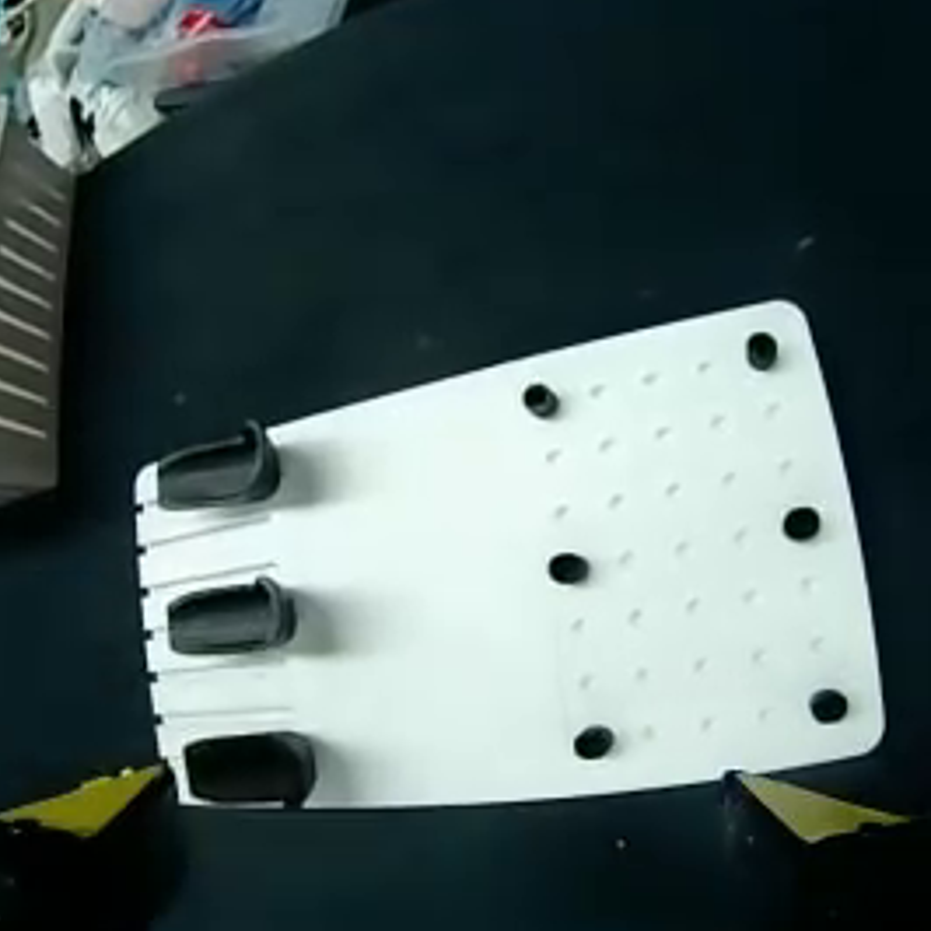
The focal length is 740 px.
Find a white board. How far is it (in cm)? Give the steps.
Location: (505, 558)
Edges: (463, 375), (536, 799)
Apparent size = sqrt((536 - 463)**2 + (799 - 375)**2) = 430 px
Real size ~ 16.0 cm
Depth = focal length * real size / apparent size = 740 * 16.0 / 430 = 27.5 cm
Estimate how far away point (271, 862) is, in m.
0.294
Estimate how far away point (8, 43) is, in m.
0.887
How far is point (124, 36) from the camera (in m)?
0.687
